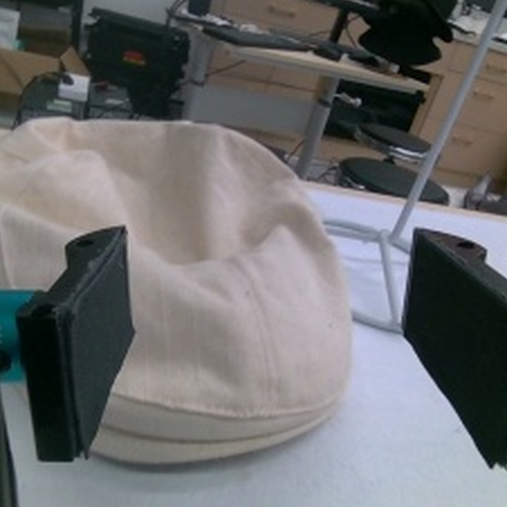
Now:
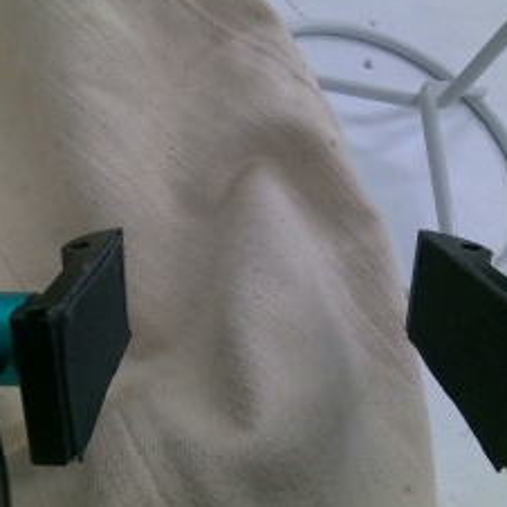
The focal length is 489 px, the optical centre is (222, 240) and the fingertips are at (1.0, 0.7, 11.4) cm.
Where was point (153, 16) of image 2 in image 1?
[243, 170]
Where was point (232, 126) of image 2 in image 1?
[270, 209]
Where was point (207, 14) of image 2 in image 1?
[265, 173]
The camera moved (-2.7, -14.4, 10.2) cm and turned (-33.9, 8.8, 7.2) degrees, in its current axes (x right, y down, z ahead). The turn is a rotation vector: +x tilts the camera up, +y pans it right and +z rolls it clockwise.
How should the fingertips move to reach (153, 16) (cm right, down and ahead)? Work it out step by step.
Match in image 1: (243, 170)
Lens distortion: small
Without the rotation = (243, 170) rotated by (33.9, -8.8, -7.2) degrees = (124, -200)
Parallax in y = -200 - 16 = -216 px
Pixels from centre = -200 - 240 = -440 px
Depth = (focal length · move down - pixels from centre · move ahead) / parallax = (489 · (-14.4) - (-440) · 10.2) / (-216) = (-7041.6 - (-4488)) / (-216) = -2553.6 / (-216) = 11.8 cm
Right of the camera = (x - centre x) · depth / focal length = (153 - 222) · 11.8 / 489 = -1.7 cm
Down from the camera = (y - centre y) · depth / focal length = (16 - 240) · 11.8 / 489 = -5.4 cm
From the fingertips = (right, down, depth) - fingertips = (-1.7, -5.4, 11.8) - (1.0, 0.7, 11.4) = (-2.7, -6.1, 0.4) cm
Between the fingers? no
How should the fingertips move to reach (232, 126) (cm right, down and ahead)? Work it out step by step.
Match in image 1: (270, 209)
Lens distortion: small
Without the rotation = (270, 209) rotated by (33.9, -8.8, -7.2) degrees = (168, -137)
Parallax in y = -137 - 126 = -263 px
Pixels from centre = -137 - 240 = -377 px
Depth = (focal length · move down - pixels from centre · move ahead) / parallax = (489 · (-14.4) - (-377) · 10.2) / (-263) = (-7041.6 - (-3845.4)) / (-263) = -3196.2 / (-263) = 12.2 cm
Right of the camera = (x - centre x) · depth / focal length = (232 - 222) · 12.2 / 489 = 0.2 cm
Down from the camera = (y - centre y) · depth / focal length = (126 - 240) · 12.2 / 489 = -2.8 cm
From the fingertips = (right, down, depth) - fingertips = (0.2, -2.8, 12.2) - (1.0, 0.7, 11.4) = (-0.8, -3.5, 0.8) cm
Between the fingers? no
